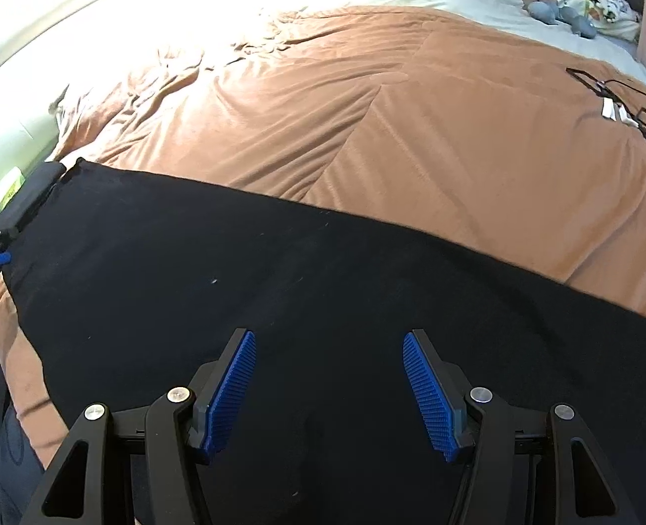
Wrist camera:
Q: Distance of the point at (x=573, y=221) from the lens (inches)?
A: 8.6
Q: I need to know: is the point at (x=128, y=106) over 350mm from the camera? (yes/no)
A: yes
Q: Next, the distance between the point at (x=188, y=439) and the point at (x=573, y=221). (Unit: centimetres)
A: 32.4
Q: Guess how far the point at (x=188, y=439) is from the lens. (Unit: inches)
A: 2.5
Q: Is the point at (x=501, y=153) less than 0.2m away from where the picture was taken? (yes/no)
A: no
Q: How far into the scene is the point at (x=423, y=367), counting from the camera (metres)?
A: 0.094
